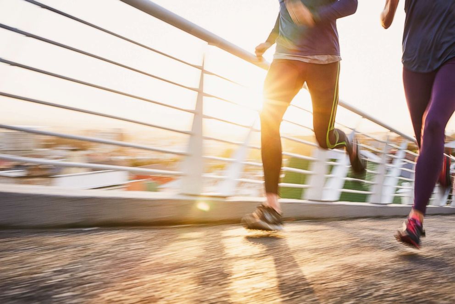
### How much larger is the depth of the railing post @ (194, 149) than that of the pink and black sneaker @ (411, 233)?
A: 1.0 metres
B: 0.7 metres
B

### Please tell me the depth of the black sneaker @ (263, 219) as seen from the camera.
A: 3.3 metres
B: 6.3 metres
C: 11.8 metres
A

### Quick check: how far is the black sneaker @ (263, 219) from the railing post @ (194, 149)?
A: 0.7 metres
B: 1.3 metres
A

